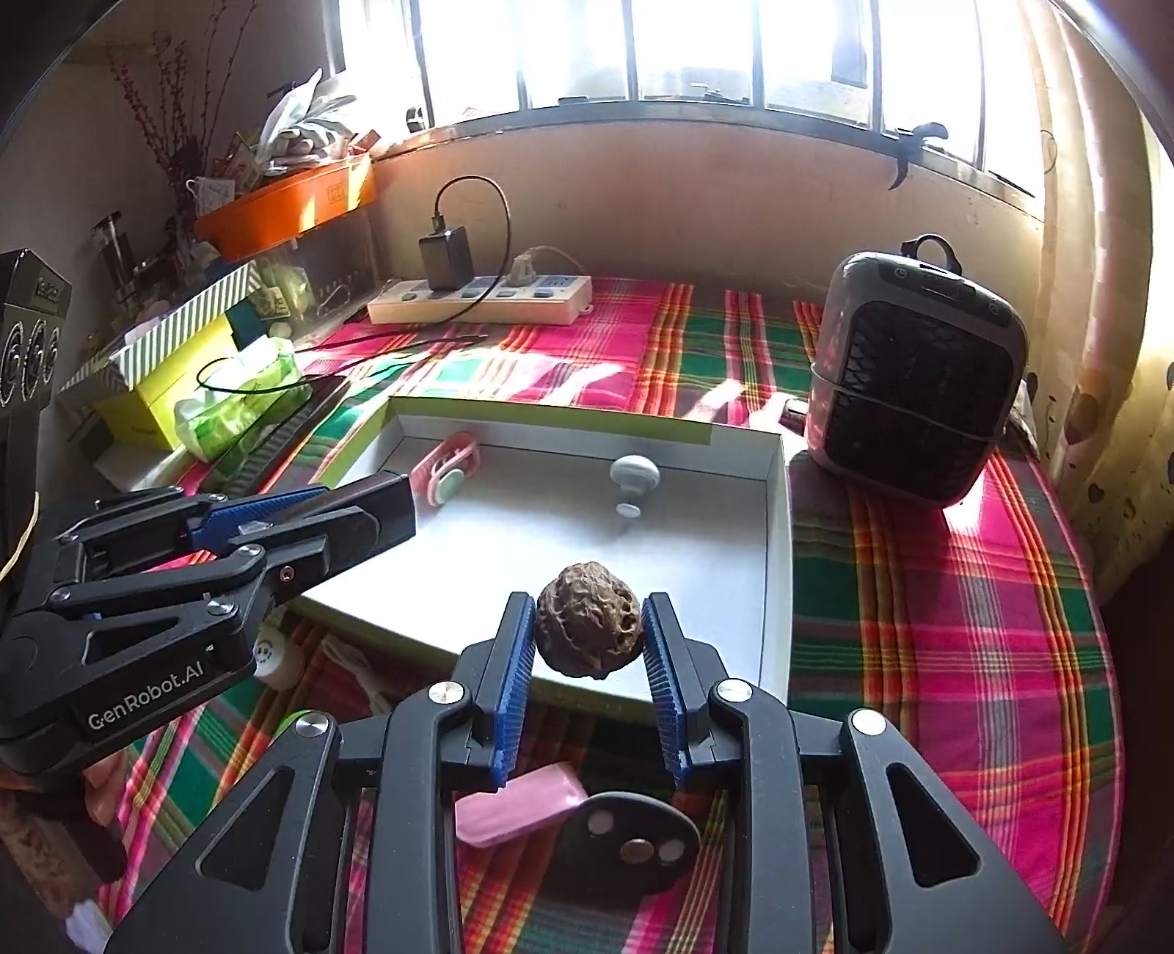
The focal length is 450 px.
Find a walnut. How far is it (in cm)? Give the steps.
Location: (588, 614)
Edge pixels: (586, 675), (594, 562)
Size in the image = √((594 - 586)² + (675 - 562)²) = 113 px
Real size ≈ 2.9 cm
Distance from the camera = focal length × real size / size in the image = 450 × 2.9 / 113 = 11.5 cm
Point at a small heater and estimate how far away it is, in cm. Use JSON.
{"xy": [919, 356], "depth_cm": 16.6}
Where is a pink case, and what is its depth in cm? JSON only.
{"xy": [536, 800], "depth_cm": 12.5}
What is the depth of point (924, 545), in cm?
20.3
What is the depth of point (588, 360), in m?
0.35
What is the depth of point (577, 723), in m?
0.16
